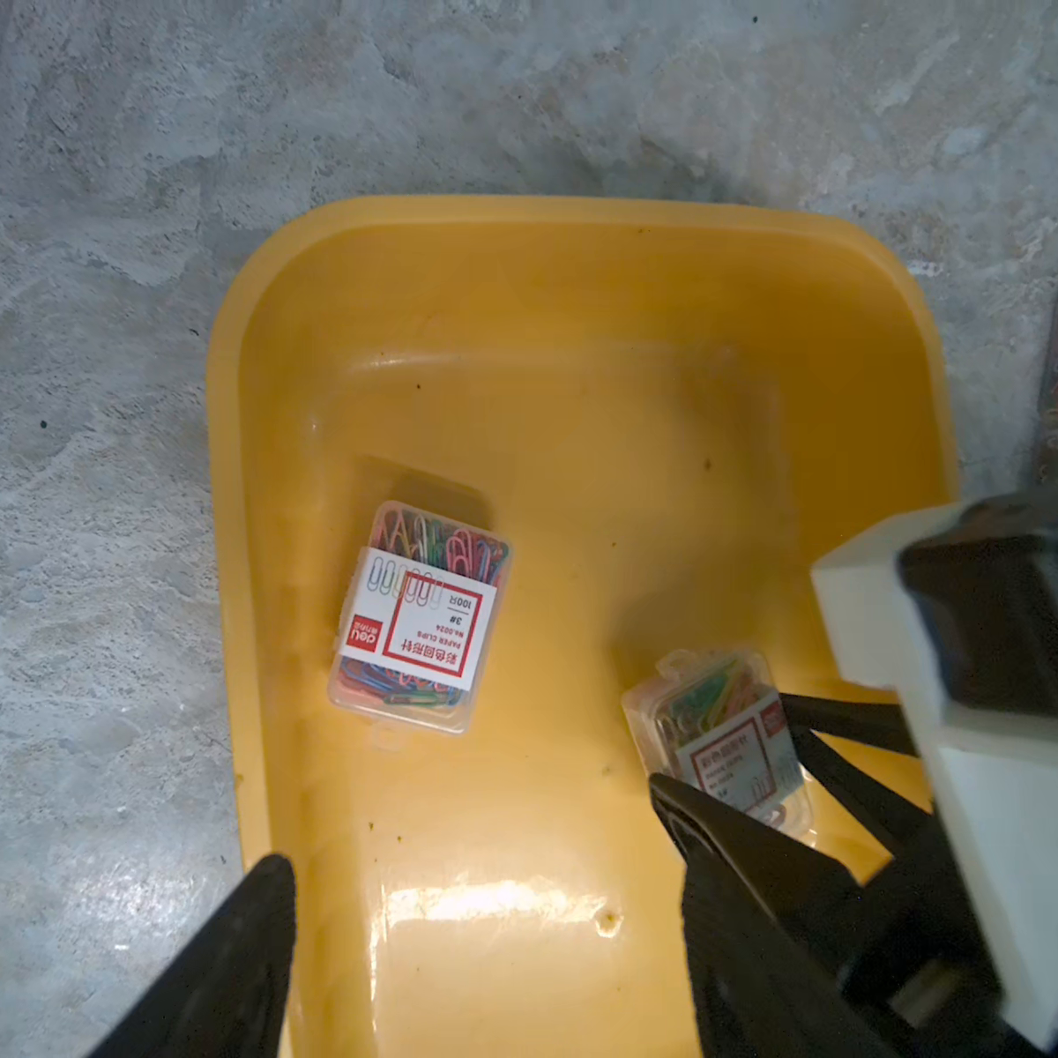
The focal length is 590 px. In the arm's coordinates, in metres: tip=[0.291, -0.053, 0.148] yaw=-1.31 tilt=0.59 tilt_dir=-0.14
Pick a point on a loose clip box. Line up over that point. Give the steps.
Loose clip box: at (420, 632)
Where the gripper would land: (404, 719)
Offset right in the image ≈ 0.005 m
Offset up in the image ≈ 0.028 m
Image right, in the arm's axes = (cos(yaw), sin(yaw)) = (cos(-1.31), sin(-1.31)) = (0.258, -0.966)
Image up, in the arm's axes = (-sin(yaw), cos(yaw)) = (0.966, 0.258)
Move = offset right × image right + offset up × image up = 0.005 × (0.258, -0.966) + 0.028 × (0.966, 0.258) = (0.028, 0.002) m
Target = tip + move = (0.291, -0.053) + (0.028, 0.002) = (0.319, -0.051) m
Length of the move = √(0.028² + 0.002²) = 0.028 m
Lined up before the move (within 0.02 m)? 0.028 ≥ 0.02, so no
